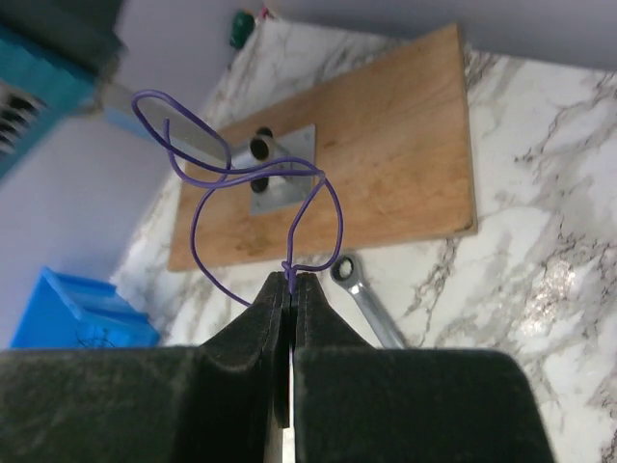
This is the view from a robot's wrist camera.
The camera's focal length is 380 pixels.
What depth does the camera see the point at <539, 185> at (cm)?

30

Estimate how far from the lens the point at <249, 205> is. In cm, please.

49

Please tell me the depth of the point at <51, 177> as seen from the camera. In cm, please.

58

